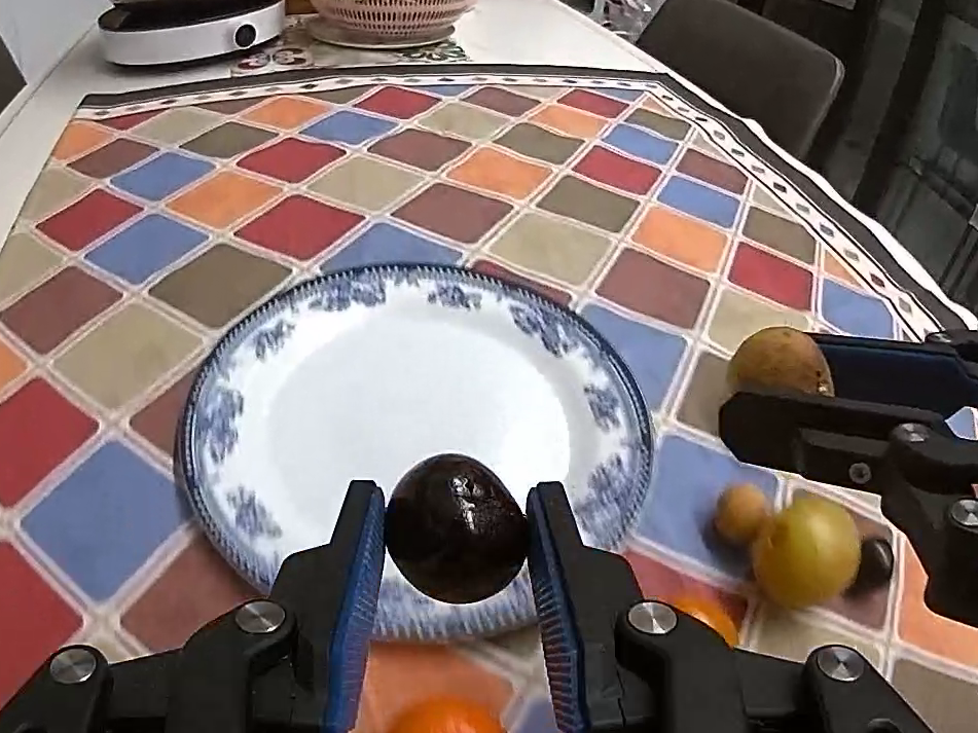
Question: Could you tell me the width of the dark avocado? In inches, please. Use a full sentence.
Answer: The estimated width of the dark avocado is 1.0 inches.

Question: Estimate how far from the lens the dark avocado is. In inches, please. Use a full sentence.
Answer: Along the camera's viewing axis, the dark avocado is 4.4 inches out.

